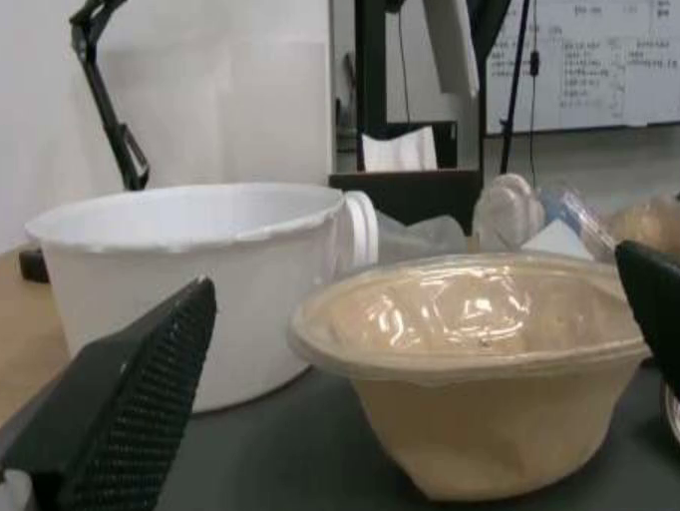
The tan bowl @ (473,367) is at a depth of 17.7 centimetres.
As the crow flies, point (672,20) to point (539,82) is 74.5 centimetres.
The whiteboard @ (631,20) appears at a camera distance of 240.3 centimetres.
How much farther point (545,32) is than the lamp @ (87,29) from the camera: 176.2 centimetres.
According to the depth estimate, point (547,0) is 240.5 centimetres from the camera.
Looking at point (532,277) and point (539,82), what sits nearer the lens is point (532,277).
